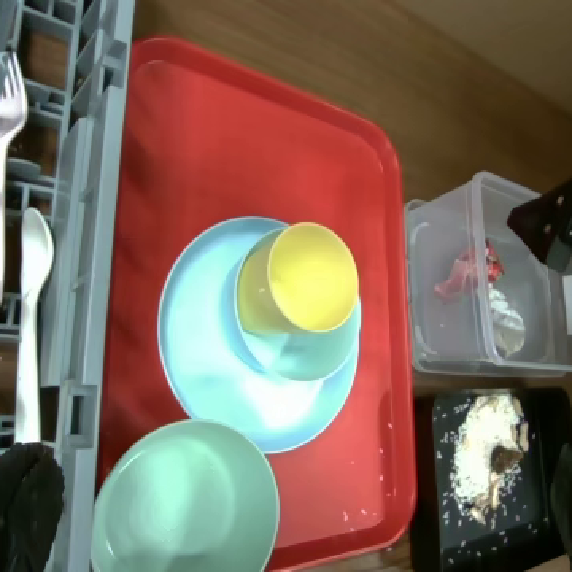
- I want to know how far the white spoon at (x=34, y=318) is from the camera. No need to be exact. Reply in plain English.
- The white spoon at (x=34, y=318) lies at roughly 296 millimeters from the camera.
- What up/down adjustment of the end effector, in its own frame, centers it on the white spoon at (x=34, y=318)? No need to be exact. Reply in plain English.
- The gripper's vertical error to the white spoon at (x=34, y=318), expressed in its own frame, is 74 millimeters down.
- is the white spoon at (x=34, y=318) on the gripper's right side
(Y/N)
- N.
